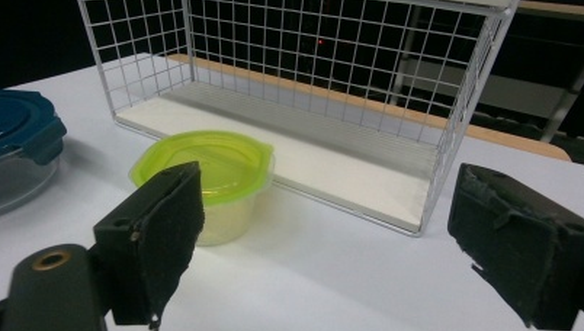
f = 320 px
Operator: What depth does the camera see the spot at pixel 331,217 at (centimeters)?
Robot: Roughly 30.2 cm.
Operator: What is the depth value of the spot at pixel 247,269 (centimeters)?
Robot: About 24.7 cm.
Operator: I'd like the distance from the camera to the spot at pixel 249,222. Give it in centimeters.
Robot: About 28.3 cm from the camera.
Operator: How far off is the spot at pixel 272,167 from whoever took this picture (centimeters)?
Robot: It's roughly 26.7 cm from the lens.
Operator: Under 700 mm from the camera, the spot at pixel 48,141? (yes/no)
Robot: Yes.
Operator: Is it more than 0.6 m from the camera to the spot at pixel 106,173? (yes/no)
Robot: No.
